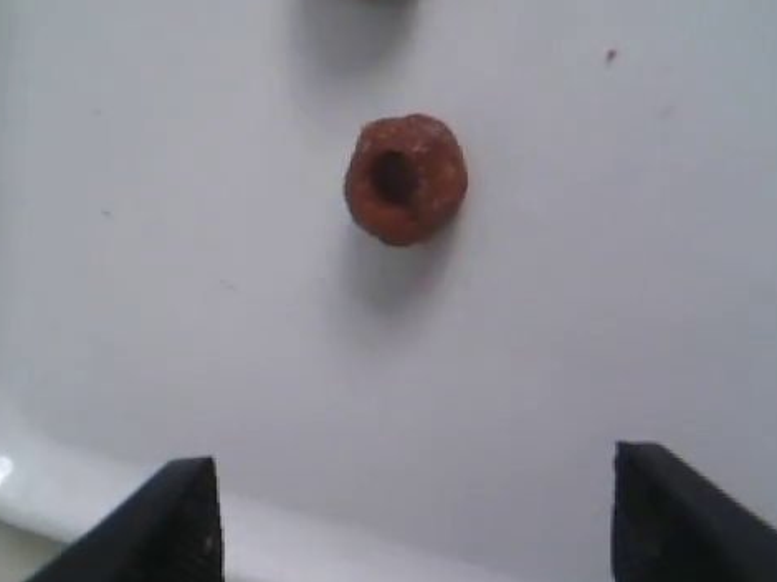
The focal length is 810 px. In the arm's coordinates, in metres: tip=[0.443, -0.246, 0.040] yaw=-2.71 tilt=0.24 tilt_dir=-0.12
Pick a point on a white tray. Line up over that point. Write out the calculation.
White tray: at (686, 263)
Going straight down, the gripper lands at: (464, 379)
Offset right in the picture ≈ 0.043 m
Offset up in the picture ≈ 0.027 m
Picture right, in the arm's axes = (cos(yaw), sin(yaw)) = (cos(-2.71), sin(-2.71)) = (-0.908, -0.418)
Picture up, in the arm's axes = (-sin(yaw), cos(yaw)) = (0.418, -0.908)
Move = offset right · picture right + offset up · picture up = 0.043 · (-0.908, -0.418) + 0.027 · (0.418, -0.908) = (-0.028, -0.042) m
Goal = tip + move = (0.443, -0.246) + (-0.028, -0.042) = (0.415, -0.288) m
Distance to move = √((-0.028)² + (-0.042)²) = 0.050 m
Lined up before the move (within 0.02 m)? 0.050 ≥ 0.02, so no
